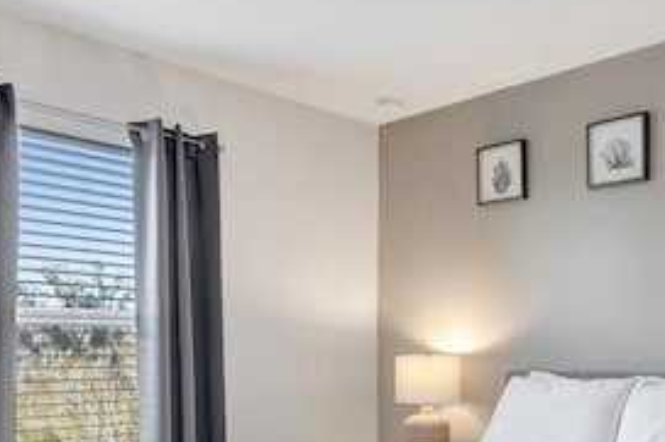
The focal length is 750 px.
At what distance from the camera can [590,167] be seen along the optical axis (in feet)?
10.6

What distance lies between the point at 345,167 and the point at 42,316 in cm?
174

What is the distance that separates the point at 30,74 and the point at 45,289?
2.70 feet

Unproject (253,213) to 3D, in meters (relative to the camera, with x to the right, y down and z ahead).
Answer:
(-0.36, -0.02, 3.79)

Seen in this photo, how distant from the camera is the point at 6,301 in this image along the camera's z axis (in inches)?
116

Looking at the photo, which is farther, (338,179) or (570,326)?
(338,179)

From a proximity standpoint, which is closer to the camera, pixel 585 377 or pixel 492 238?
pixel 585 377

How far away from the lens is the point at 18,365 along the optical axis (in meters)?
3.07

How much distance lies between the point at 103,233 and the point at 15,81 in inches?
25.3

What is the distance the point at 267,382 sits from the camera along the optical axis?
3.72 meters

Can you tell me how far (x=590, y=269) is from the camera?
3.17 meters

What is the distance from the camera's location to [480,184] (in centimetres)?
373

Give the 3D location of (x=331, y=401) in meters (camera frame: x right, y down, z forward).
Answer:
(0.00, 0.97, 3.97)

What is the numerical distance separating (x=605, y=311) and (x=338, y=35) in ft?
5.22

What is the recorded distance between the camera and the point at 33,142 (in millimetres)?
3271

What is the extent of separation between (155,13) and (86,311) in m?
1.20

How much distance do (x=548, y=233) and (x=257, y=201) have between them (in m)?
1.42

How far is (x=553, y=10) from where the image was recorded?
285cm

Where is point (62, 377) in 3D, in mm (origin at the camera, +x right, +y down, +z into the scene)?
(-1053, 643, 3184)

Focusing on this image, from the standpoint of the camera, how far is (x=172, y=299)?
10.9 feet

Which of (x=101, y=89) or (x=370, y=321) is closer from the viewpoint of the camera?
(x=101, y=89)
